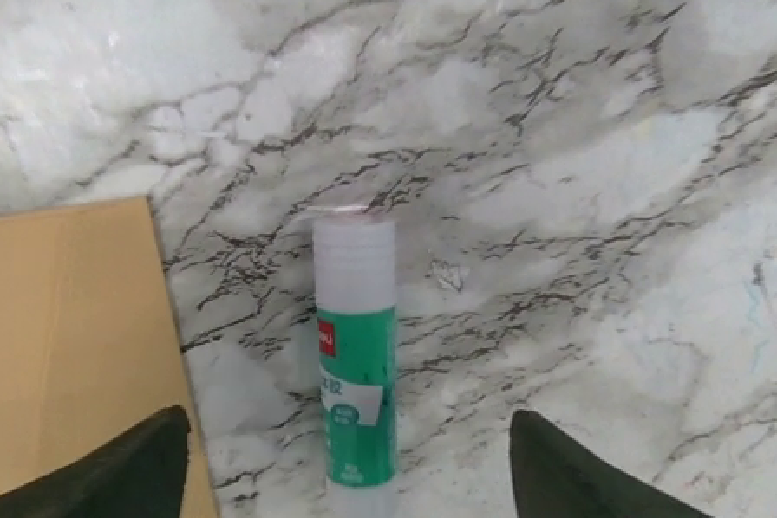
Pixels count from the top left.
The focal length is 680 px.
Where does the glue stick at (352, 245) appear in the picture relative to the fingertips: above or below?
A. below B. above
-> B. above
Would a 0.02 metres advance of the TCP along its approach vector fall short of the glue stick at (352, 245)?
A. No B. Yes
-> B. Yes
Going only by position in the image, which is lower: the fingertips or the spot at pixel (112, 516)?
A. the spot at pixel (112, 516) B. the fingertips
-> A. the spot at pixel (112, 516)
